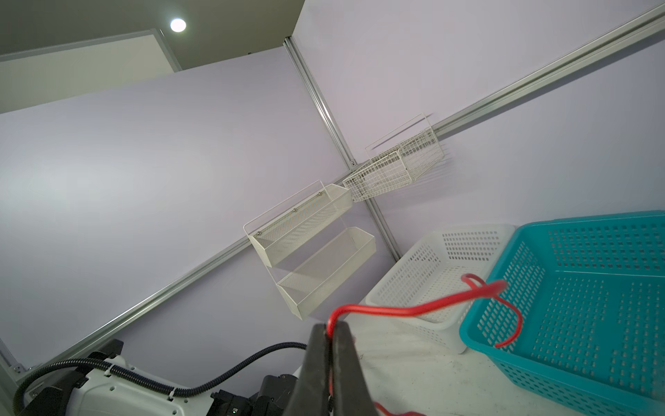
Q: Is the spot at pixel (203, 158) nearer the camera than the spot at pixel (436, 387), or is it the reverse?
A: That would be the spot at pixel (436, 387).
Q: From the camera, how far is the spot at pixel (599, 181) in inches?
A: It's about 17.3 in away.
Q: Which has the larger distance to the camera, the spot at pixel (190, 291) or the spot at pixel (514, 22)?
A: Looks like the spot at pixel (190, 291).
Q: How far does the camera sit from the spot at pixel (458, 248) in inches?
A: Somewhere near 28.0 in.
Q: From this vantage point, how far off is the spot at pixel (513, 382) in inches?
A: 14.7 in.
Q: I need the actual distance from the spot at pixel (513, 382) to the spot at pixel (514, 22), not the on-screen one. Answer in inches.
A: That's roughly 23.0 in.
Q: Say how far the spot at pixel (458, 248) is from the spot at pixel (190, 291). Answer in inches.
A: Close to 31.2 in.
